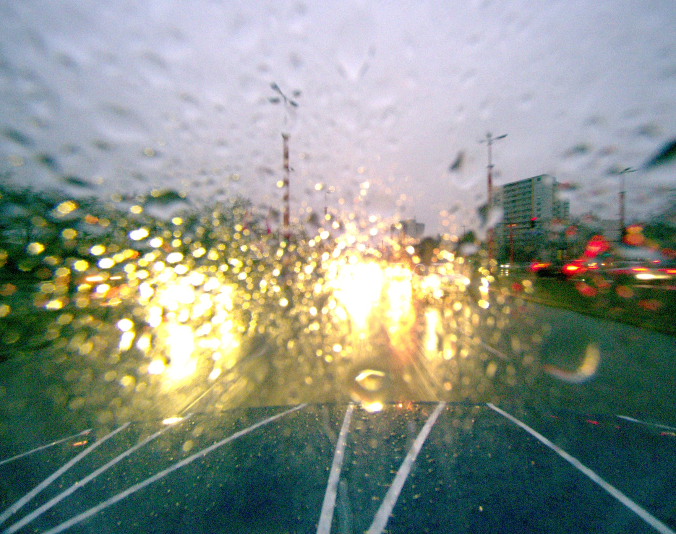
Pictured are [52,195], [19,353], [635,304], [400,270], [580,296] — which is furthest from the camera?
[52,195]

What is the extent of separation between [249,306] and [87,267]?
67.3 metres

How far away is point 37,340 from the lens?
6464mm

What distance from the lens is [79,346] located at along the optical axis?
624cm

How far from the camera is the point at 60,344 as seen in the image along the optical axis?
625 centimetres

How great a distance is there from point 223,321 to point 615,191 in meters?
41.5

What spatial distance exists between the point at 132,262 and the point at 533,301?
7581cm

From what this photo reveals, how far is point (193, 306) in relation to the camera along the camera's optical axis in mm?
9412

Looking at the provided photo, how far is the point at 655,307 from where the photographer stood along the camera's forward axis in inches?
318

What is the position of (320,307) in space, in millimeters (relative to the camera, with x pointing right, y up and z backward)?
(-632, -1564, -10581)

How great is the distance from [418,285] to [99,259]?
72978 mm

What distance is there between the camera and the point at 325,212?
40362 millimetres

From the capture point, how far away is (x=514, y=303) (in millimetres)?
9827

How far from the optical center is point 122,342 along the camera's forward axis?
6398 millimetres

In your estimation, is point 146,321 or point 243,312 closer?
point 146,321

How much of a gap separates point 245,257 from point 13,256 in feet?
147

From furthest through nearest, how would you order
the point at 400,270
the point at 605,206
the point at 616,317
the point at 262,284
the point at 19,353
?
the point at 605,206 → the point at 400,270 → the point at 262,284 → the point at 616,317 → the point at 19,353

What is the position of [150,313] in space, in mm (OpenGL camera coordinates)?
(-6857, -1722, -10341)

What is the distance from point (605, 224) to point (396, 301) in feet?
111

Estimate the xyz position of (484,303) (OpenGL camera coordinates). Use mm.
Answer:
(5658, -1392, -10039)

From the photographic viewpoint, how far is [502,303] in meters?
9.87

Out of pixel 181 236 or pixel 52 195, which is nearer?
pixel 181 236

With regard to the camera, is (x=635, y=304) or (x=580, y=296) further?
(x=580, y=296)
